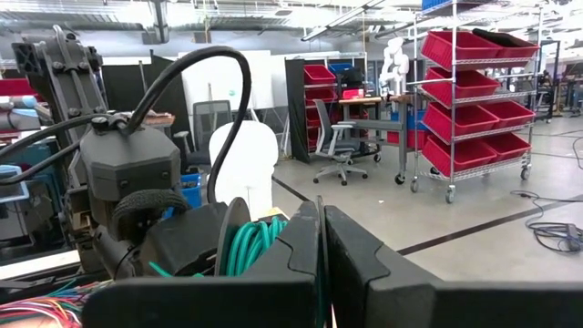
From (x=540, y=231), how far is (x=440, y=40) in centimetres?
172.1

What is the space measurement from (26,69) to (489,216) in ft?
9.31

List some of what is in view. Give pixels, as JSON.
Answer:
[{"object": "reel", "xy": [229, 240]}]

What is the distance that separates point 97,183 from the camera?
7.89 inches

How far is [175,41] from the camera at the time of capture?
16.867ft

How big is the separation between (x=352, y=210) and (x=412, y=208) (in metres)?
0.54

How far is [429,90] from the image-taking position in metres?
2.76

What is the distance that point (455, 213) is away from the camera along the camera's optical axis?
2.47 metres

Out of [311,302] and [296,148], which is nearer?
[311,302]

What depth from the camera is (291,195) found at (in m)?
3.31

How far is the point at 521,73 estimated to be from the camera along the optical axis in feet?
10.10

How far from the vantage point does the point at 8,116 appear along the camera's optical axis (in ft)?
6.09

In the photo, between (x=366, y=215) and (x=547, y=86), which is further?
(x=547, y=86)

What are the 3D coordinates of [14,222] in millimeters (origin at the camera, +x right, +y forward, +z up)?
(-1897, 1985, -389)

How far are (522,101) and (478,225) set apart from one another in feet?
5.93

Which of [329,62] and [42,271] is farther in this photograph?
[329,62]

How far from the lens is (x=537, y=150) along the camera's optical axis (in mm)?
4126

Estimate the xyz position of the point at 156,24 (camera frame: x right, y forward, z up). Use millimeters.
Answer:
(-2206, 4716, 2285)
